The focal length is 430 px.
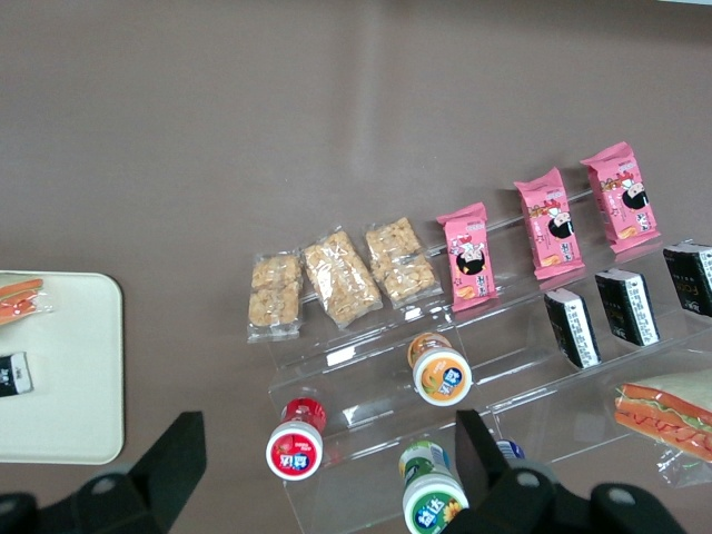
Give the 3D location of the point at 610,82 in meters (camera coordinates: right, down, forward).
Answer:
(0.324, -0.241, 0.553)

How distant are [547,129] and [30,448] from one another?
2.723 feet

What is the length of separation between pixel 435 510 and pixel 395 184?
0.377m

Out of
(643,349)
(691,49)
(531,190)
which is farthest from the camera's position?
(691,49)

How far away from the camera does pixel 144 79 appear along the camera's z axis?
1.833ft

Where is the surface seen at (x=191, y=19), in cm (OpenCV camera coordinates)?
(-22.0, -32.3, 55.3)

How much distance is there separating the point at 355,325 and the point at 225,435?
0.239 meters

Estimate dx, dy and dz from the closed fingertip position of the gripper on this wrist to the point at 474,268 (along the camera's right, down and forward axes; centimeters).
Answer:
(14.4, -5.2, 35.1)

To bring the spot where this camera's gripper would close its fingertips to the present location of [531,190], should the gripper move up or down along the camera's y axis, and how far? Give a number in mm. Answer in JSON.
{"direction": "up", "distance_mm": 144}

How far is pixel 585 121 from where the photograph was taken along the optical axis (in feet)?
1.825

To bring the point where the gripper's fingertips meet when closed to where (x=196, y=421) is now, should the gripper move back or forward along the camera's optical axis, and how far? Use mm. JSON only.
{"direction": "back", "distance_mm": 21}

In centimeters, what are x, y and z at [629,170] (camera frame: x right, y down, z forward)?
(31.3, -11.3, 49.7)

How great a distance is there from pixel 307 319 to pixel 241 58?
13.95 inches

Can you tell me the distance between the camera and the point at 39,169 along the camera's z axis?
568mm

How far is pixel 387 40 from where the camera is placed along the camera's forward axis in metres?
0.552

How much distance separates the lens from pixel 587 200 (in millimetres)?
561

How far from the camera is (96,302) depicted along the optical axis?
1.898 ft

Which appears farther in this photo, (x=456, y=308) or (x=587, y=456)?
(x=587, y=456)

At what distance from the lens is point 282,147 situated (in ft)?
1.847

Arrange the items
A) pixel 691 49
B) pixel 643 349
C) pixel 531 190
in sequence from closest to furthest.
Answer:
pixel 643 349, pixel 531 190, pixel 691 49

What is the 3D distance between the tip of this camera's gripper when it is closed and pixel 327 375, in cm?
44.2

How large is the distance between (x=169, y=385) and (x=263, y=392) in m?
0.130

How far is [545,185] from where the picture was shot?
0.506m

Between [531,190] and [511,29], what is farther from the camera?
[511,29]

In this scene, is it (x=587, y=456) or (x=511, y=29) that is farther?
(x=587, y=456)

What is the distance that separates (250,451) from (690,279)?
22.66 inches

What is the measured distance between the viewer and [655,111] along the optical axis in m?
0.555
